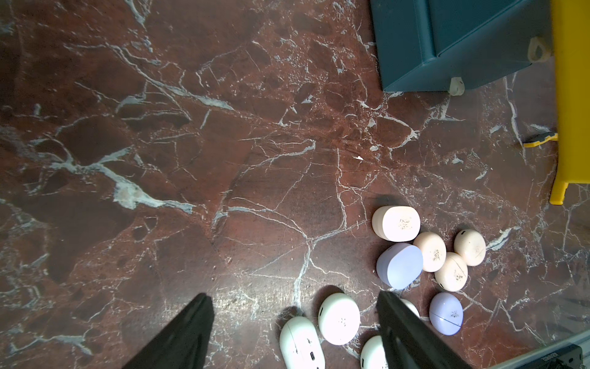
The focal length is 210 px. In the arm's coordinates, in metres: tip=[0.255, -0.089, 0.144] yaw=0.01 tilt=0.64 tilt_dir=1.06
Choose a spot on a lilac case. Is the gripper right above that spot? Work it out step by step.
Lilac case: at (400, 262)
Spot straight below the gripper: (250, 244)
Gap right in the image: about 0.175 m
Gap up in the image: about -0.026 m
Image right, in the arm's axes = (cos(yaw), sin(yaw)) = (cos(0.01), sin(0.01)) = (1.000, 0.010)
Image up, in the arm's axes = (-sin(yaw), cos(yaw)) = (-0.010, 1.000)
Move = gap right * image right + gap up * image up = 0.175 * (1.000, 0.010) + (-0.026) * (-0.010, 1.000) = (0.175, -0.024) m
New position = tip + move = (0.255, -0.089) + (0.175, -0.024) = (0.430, -0.113) m
Length of the move = sqrt(0.175^2 + (-0.024)^2) = 0.177 m
Lined up (within 0.02 m)? 0.177 >= 0.02, so no
